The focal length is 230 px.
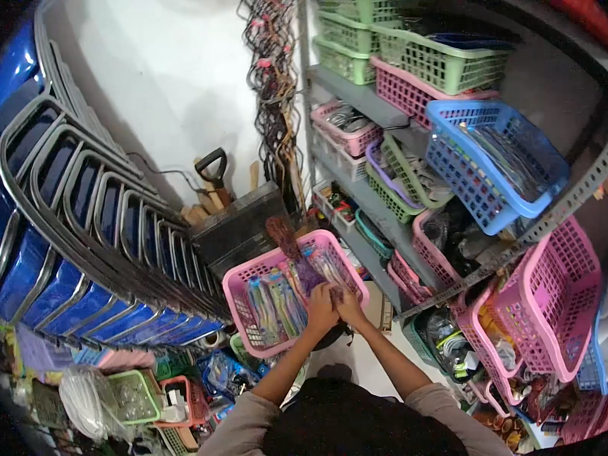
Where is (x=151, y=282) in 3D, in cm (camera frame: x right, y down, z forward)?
(-38.1, 13.4, 47.6)

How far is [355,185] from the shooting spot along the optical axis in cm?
104.2

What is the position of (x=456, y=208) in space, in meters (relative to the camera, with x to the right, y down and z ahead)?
(0.577, -0.074, 0.747)

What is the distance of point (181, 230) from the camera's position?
850 millimetres

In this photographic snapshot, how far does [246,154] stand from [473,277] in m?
1.055

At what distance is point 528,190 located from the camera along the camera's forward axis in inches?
12.04

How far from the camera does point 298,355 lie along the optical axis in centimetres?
45.1

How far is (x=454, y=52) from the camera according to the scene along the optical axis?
0.301 m

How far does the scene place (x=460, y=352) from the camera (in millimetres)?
825

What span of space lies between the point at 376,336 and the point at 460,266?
1.369 ft

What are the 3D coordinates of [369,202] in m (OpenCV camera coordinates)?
(0.290, -0.113, 0.999)

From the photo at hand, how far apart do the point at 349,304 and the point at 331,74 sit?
78.5cm

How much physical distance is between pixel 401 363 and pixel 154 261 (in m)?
0.667

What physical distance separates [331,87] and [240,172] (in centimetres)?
62.4

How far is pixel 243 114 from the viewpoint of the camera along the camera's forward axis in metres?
0.895

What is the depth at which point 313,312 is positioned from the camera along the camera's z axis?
552 millimetres

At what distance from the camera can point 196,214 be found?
0.958 m
